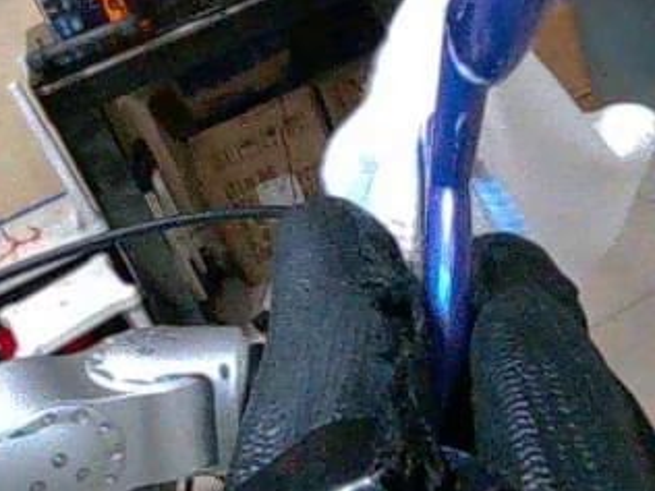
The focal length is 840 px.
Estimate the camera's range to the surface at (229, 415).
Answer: Somewhere near 33.8 cm.
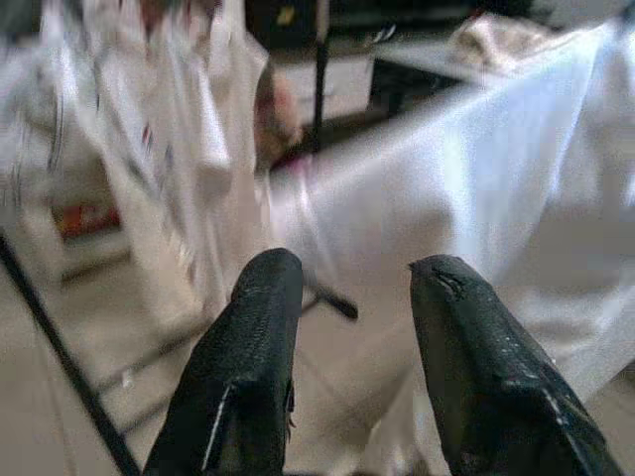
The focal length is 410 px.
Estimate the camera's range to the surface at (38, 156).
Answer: Somewhere near 50.6 cm.
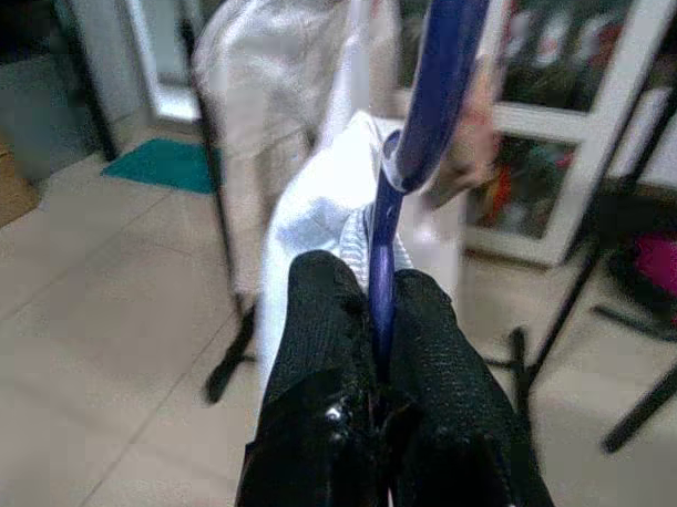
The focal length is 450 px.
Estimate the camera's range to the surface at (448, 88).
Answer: Somewhere near 5.8 cm.
